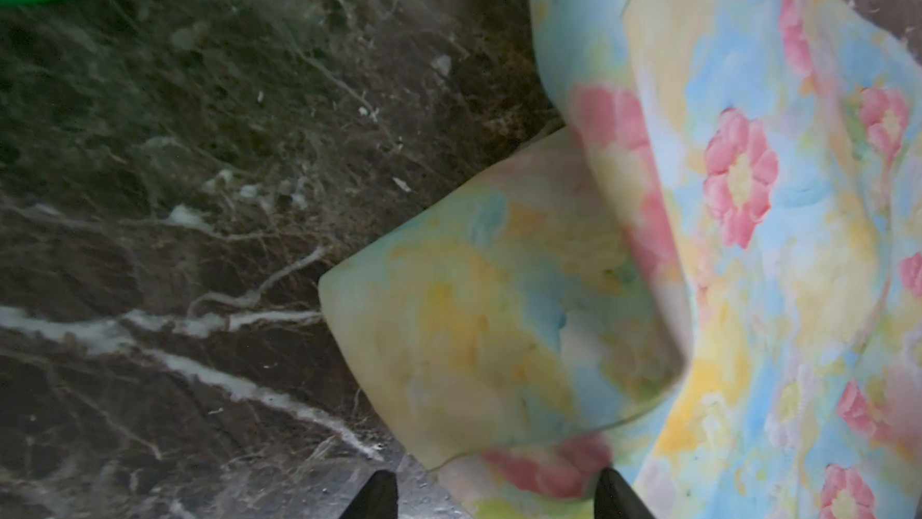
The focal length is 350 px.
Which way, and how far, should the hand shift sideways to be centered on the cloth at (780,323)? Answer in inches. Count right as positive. 5.4
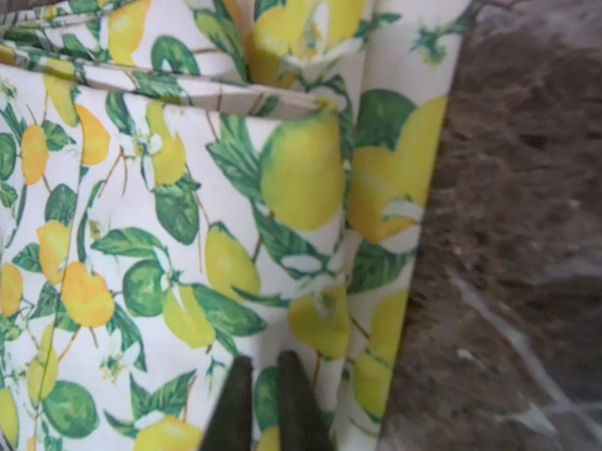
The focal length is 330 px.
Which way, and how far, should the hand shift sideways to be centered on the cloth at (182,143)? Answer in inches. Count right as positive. -0.9
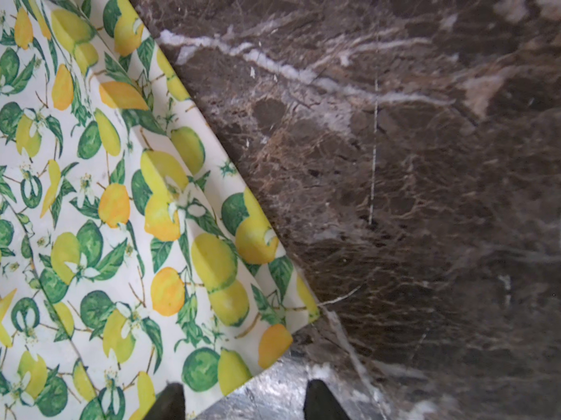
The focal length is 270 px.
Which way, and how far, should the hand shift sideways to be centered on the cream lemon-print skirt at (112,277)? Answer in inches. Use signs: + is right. -2.8
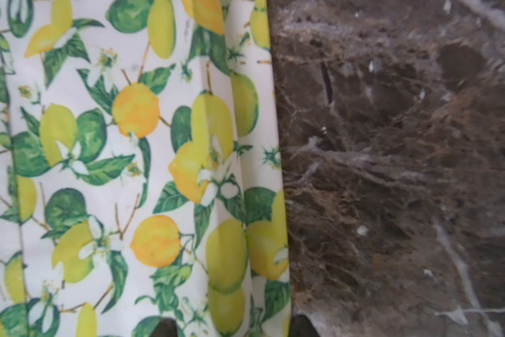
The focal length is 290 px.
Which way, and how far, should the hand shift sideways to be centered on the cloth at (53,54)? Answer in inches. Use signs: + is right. -3.1
